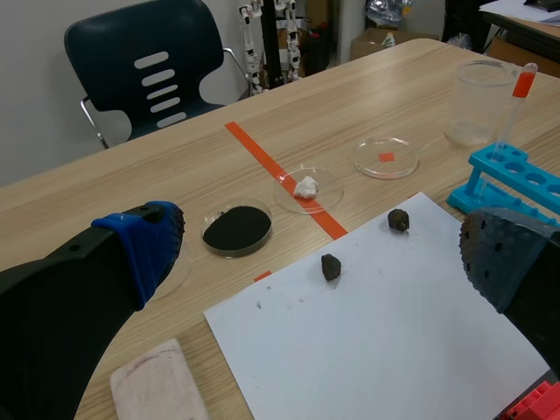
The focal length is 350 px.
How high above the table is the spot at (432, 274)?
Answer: about 0.0 centimetres
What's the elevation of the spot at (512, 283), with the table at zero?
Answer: about 22.6 centimetres
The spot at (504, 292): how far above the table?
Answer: about 22.1 centimetres
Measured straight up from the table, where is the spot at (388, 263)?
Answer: about 0.0 centimetres
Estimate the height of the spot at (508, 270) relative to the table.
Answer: about 22.7 centimetres
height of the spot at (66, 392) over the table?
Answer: about 23.4 centimetres
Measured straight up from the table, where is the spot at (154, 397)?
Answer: about 1.5 centimetres
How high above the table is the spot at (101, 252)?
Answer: about 24.6 centimetres
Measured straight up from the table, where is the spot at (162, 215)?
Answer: about 23.5 centimetres
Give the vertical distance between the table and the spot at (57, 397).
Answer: about 23.6 centimetres
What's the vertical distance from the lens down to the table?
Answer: about 30.4 centimetres
